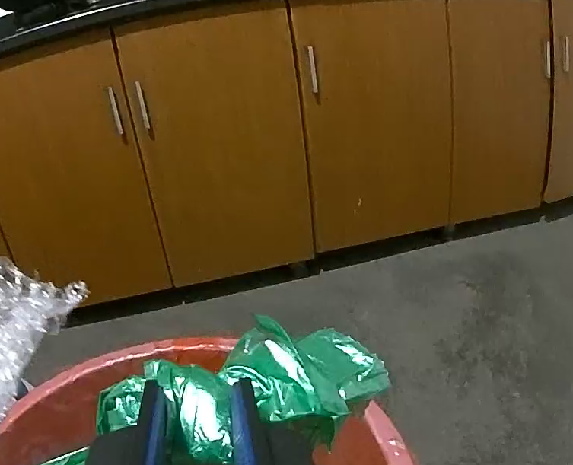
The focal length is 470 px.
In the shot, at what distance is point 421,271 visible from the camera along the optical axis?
1.236m

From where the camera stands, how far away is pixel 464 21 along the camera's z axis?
3.408 ft

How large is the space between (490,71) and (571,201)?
27.72 inches

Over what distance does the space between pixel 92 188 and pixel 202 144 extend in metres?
0.268

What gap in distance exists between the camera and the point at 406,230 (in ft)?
4.193

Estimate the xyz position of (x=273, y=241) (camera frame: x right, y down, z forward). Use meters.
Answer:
(-0.033, 0.023, 1.183)

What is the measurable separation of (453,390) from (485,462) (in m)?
0.185

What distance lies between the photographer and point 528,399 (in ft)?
2.673

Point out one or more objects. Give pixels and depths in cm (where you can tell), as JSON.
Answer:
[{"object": "green bag", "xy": [261, 383]}, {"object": "red basin", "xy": [399, 454], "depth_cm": 22.7}]

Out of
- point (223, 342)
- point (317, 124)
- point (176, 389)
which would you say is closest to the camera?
point (176, 389)

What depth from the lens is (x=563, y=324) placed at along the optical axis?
0.989m

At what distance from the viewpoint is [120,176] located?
3.270ft

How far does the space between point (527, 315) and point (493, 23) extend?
733 millimetres

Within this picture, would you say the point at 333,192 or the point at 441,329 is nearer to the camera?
the point at 441,329

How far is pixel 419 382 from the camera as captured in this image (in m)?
0.898

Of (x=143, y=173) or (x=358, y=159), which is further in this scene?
(x=358, y=159)

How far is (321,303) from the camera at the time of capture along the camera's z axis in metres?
1.163

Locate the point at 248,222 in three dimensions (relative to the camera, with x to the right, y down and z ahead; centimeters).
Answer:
(-9.2, -2.4, 113.7)
